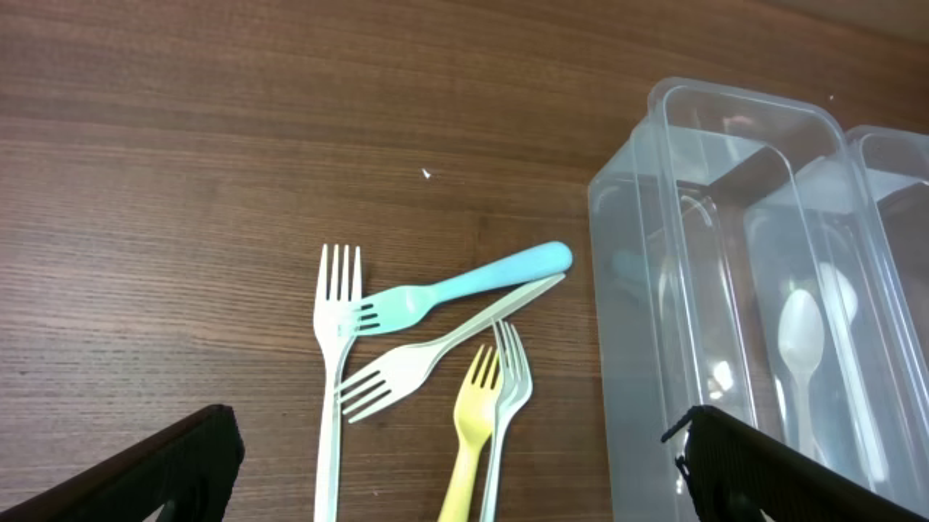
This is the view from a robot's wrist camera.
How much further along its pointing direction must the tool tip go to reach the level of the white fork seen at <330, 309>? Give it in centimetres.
approximately 16.3 centimetres
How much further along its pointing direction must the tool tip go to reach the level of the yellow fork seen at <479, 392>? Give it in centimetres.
approximately 14.5 centimetres
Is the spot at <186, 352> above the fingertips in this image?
yep
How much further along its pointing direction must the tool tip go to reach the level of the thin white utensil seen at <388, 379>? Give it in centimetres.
approximately 14.1 centimetres
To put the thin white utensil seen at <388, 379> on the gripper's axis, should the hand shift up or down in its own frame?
down
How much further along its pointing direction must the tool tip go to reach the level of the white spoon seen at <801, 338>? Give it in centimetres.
approximately 18.9 centimetres
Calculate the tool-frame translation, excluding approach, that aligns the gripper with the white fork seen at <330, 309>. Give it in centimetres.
7.7 centimetres to the left; 7.3 centimetres down
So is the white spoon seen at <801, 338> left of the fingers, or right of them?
right
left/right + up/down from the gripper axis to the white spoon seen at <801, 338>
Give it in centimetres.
22.9 centimetres to the right; 11.2 centimetres down
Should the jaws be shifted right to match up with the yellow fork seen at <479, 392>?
yep
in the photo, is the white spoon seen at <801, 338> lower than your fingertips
nope
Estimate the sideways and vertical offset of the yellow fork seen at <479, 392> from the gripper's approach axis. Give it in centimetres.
1.1 centimetres to the right; 11.9 centimetres down
